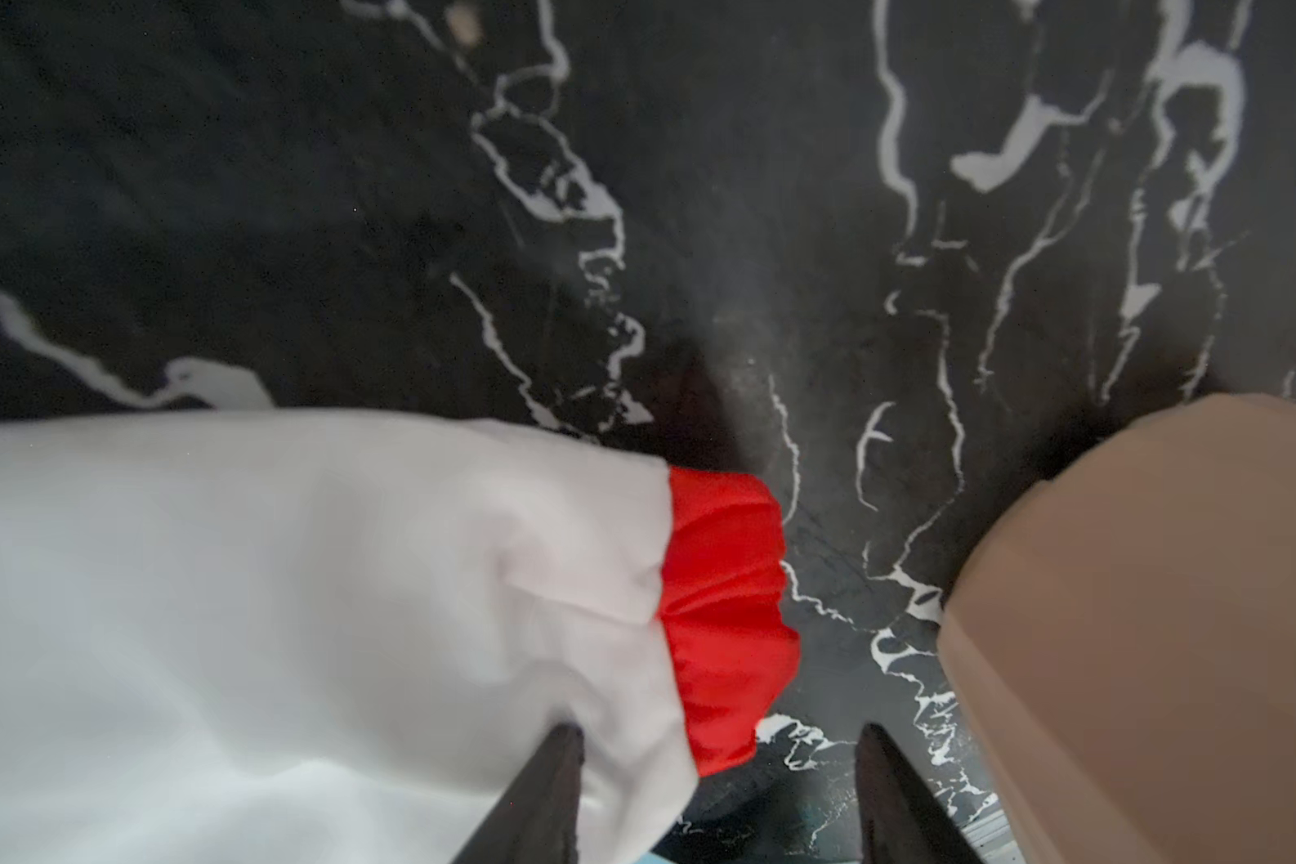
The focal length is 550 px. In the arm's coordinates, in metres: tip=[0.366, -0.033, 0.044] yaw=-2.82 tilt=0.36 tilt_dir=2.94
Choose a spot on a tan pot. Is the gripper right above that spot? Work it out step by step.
Tan pot: pixel (1232, 624)
Going straight down, the gripper lands at: (716, 725)
Offset right in the image: about 0.087 m
Offset up in the image: about 0.017 m
Image right, in the arm's axes = (cos(yaw), sin(yaw)) = (cos(-2.82), sin(-2.82)) = (-0.949, -0.316)
Image up, in the arm's axes = (-sin(yaw), cos(yaw)) = (0.316, -0.949)
Move = offset right * image right + offset up * image up = 0.087 * (-0.949, -0.316) + 0.017 * (0.316, -0.949) = (-0.077, -0.044) m
Goal = tip + move = (0.366, -0.033) + (-0.077, -0.044) = (0.289, -0.077) m
Distance to move = sqrt((-0.077)^2 + (-0.044)^2) = 0.089 m
Lined up (within 0.02 m)? 0.089 >= 0.02, so no
